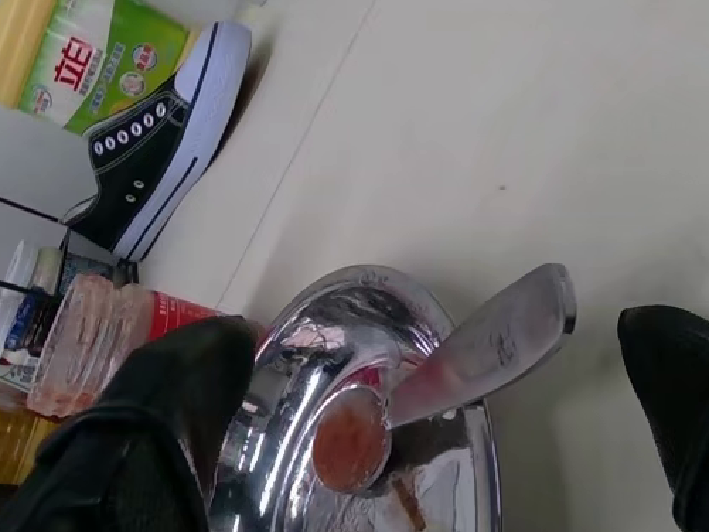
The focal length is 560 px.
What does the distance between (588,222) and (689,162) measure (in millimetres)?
24

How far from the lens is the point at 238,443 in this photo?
0.203m

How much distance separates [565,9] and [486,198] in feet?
0.200

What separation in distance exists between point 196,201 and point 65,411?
0.901ft

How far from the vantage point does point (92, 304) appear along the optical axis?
0.683 feet

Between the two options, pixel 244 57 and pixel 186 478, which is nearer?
pixel 186 478

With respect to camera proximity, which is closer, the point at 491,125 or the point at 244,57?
the point at 491,125

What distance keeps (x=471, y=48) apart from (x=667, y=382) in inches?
5.98

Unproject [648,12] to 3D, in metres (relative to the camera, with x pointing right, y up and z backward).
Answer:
(0.072, 0.062, -0.135)

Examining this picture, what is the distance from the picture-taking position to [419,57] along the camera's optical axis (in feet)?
0.758

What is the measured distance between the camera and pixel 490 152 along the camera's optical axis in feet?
0.550

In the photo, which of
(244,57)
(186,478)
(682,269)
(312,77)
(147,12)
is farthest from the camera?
(147,12)

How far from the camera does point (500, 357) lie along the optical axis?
0.315 feet

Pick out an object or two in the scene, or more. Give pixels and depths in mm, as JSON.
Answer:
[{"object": "spoon", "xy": [437, 372], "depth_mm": 117}, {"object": "jam jar", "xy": [113, 344], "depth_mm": 204}, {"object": "black sneaker", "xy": [162, 132], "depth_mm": 450}, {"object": "steel dish", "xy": [283, 367], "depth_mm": 193}, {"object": "yellow detergent bottle", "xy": [62, 40], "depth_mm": 493}]

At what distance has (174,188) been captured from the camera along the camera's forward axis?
1.610ft

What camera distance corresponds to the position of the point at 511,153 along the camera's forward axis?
159 millimetres

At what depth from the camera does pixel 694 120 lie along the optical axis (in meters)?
0.114

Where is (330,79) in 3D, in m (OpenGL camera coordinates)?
(-0.013, 0.102, -0.310)
